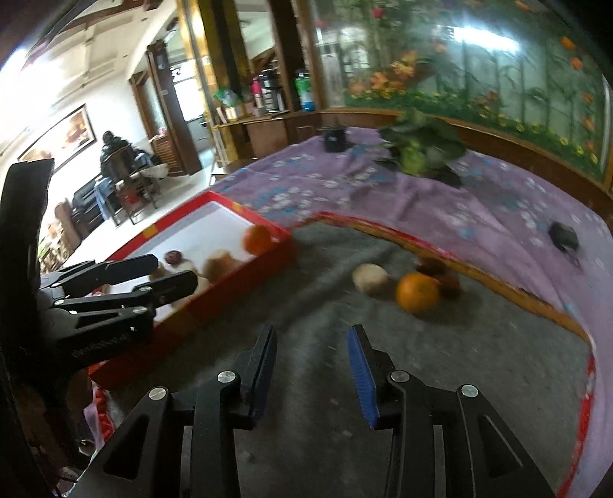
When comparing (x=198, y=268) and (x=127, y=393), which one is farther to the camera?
(x=198, y=268)

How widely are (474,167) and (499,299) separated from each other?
1.225 feet

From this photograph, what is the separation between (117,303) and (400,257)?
0.24 m

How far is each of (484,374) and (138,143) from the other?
5.29 meters

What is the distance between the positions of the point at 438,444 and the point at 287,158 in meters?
0.57

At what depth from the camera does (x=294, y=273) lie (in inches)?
9.28

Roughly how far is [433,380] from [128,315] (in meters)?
0.19

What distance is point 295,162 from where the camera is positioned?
49.0cm

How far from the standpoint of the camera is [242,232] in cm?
30.4

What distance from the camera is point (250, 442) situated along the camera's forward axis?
129mm

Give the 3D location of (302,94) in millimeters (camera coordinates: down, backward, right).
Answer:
(-1155, -1215, -42)

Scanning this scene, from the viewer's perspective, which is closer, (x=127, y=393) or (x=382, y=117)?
(x=127, y=393)

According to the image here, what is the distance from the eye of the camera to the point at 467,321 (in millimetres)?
164

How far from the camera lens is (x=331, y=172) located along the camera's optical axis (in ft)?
1.36

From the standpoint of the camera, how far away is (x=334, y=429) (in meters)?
0.13

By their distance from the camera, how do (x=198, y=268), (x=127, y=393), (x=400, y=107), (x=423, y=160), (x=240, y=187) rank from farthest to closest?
(x=400, y=107), (x=240, y=187), (x=423, y=160), (x=198, y=268), (x=127, y=393)

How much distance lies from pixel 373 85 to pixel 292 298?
1.39m

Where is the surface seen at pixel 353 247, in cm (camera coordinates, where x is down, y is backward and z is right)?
(-2.7, -24.8, 4.7)

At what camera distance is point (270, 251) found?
8.83 inches

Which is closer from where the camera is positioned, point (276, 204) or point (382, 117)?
point (276, 204)

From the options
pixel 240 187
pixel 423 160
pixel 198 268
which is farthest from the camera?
pixel 240 187

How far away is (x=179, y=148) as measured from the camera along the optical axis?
293.1 centimetres

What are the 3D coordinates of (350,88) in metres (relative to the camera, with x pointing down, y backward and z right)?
(-1.115, -1.092, 0.248)
